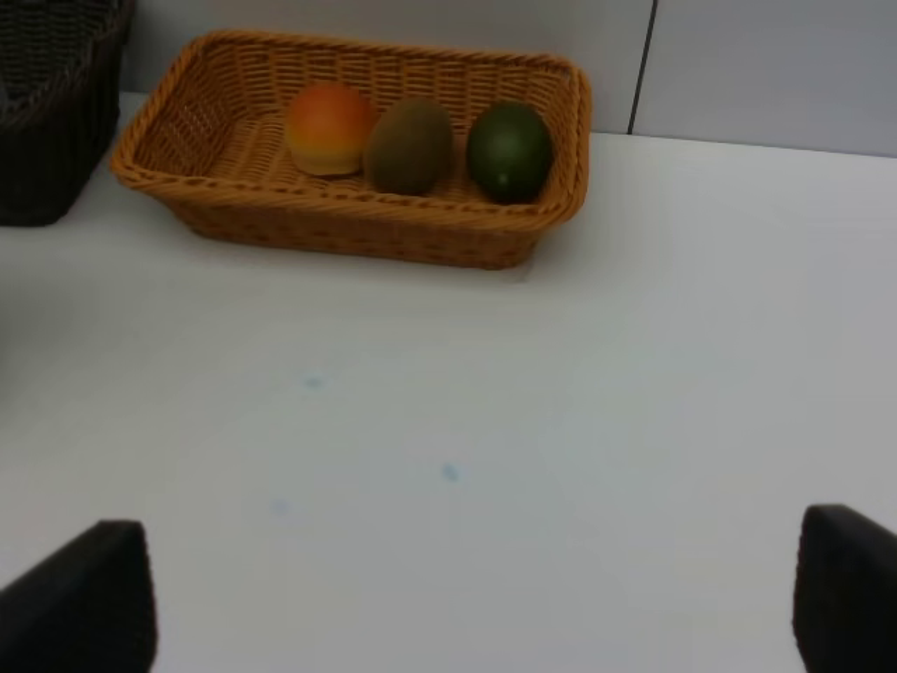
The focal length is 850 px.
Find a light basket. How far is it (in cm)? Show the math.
Position in the image: (349, 232)
Endpoints: (123, 129), (587, 168)
Span in the image = √((587 - 123)² + (168 - 129)²) = 466 px
Physical span ≈ 29.8 cm
Depth = focal length × physical span / span in the image = 850 × 29.8 / 466 = 54.4 cm
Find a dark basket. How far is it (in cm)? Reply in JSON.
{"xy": [51, 126], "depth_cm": 54.6}
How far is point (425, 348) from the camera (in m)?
0.53
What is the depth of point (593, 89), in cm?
66.8
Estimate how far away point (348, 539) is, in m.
0.43
